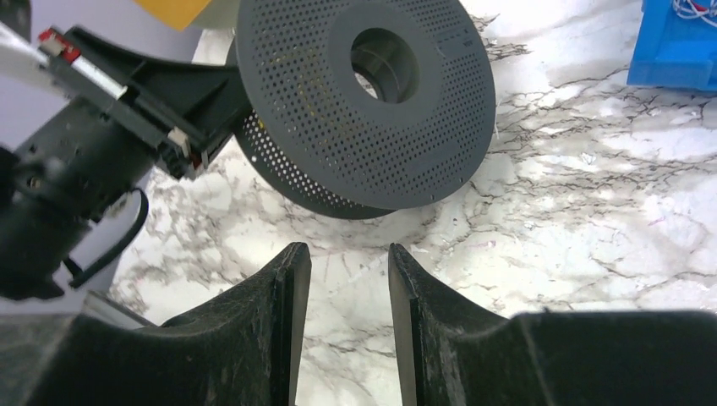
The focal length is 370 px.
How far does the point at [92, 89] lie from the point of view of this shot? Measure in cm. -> About 19.9 cm
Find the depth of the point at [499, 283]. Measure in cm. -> About 29.6 cm
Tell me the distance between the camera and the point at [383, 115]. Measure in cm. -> About 23.8 cm
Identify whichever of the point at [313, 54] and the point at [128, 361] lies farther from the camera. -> The point at [313, 54]
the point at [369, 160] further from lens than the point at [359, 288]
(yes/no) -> No
